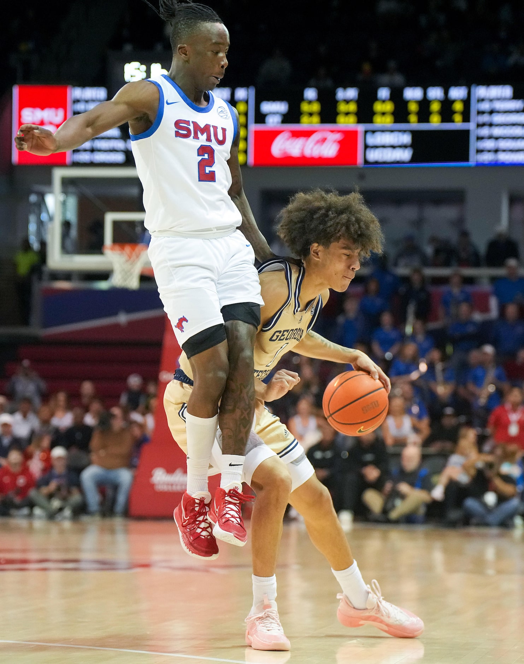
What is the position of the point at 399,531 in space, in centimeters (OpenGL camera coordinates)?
(150, -218, -1023)

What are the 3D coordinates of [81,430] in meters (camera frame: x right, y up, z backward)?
(-2.38, -1.29, -12.34)

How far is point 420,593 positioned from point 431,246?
1183cm

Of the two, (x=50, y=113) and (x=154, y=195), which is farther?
(x=50, y=113)

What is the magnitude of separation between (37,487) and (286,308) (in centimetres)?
851

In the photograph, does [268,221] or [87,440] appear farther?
[268,221]

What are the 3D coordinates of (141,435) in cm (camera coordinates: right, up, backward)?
(-158, -135, -1231)

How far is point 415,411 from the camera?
1174 centimetres

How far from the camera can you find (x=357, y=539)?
30.7 ft

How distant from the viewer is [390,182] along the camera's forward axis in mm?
18047

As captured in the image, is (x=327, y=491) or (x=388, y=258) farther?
(x=388, y=258)

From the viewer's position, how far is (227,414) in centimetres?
387

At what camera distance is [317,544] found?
14.9ft

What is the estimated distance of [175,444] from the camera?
440 inches

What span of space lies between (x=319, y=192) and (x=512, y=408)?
7460 millimetres

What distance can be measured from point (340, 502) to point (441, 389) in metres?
2.25

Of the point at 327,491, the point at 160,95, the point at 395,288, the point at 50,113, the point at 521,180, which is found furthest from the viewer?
the point at 521,180

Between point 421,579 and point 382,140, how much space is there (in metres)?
7.25

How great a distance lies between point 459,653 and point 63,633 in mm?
1867

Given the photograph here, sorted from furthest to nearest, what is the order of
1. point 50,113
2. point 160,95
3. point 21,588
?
point 50,113 → point 21,588 → point 160,95

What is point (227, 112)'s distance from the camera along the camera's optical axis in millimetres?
4145

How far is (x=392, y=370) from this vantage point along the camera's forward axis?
12688 millimetres

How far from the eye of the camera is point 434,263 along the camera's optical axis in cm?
1630
